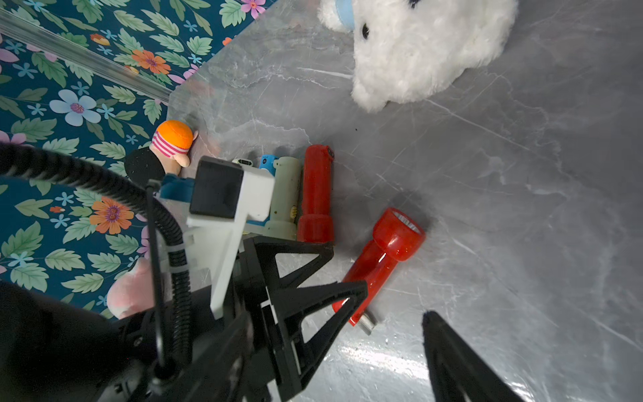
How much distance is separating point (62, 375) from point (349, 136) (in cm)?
29.0

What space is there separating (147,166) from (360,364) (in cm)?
57.6

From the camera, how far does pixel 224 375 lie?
0.073 metres

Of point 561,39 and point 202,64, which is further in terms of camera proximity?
point 202,64

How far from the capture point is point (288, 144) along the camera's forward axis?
374 millimetres

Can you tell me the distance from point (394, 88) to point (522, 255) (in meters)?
0.173

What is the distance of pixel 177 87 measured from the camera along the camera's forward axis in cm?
73.7

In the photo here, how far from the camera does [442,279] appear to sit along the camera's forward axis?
0.712 feet

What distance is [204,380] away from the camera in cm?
6.1

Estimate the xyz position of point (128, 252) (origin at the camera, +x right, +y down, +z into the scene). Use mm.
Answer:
(-578, 151, 639)

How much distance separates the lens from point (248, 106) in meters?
0.459

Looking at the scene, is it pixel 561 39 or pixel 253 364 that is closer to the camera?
pixel 253 364

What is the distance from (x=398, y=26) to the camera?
183mm

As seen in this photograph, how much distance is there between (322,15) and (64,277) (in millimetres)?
784

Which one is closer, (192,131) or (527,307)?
(527,307)

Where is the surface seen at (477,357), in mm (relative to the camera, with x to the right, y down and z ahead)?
(45, 47, 70)

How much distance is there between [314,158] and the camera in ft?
0.966
